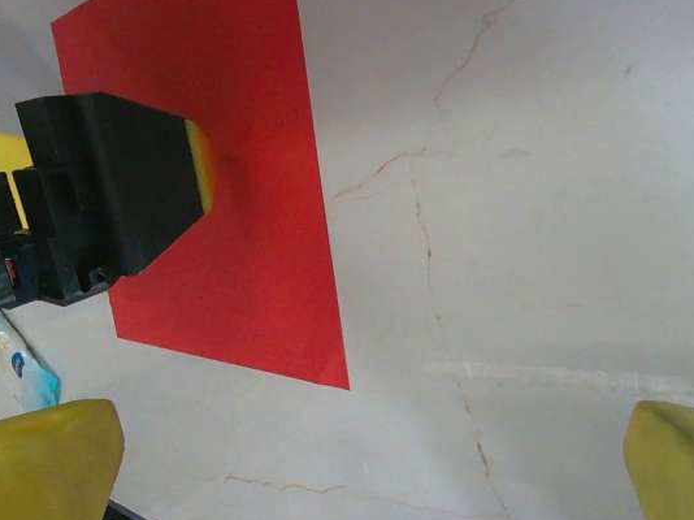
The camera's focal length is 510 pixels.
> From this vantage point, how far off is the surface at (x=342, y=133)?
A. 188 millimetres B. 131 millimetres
A
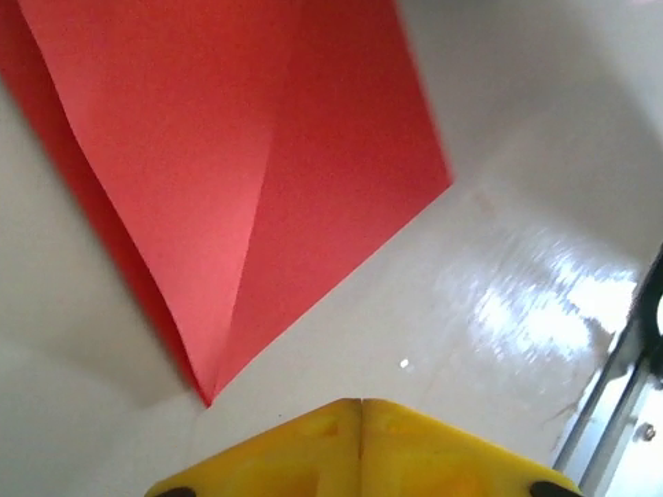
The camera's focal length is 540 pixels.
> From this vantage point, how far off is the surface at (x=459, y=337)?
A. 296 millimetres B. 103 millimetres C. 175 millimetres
C
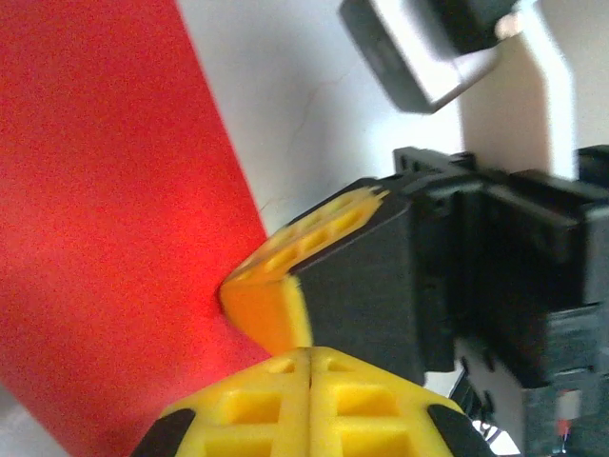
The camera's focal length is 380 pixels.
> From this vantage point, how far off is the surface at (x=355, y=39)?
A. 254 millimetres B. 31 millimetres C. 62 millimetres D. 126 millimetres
D
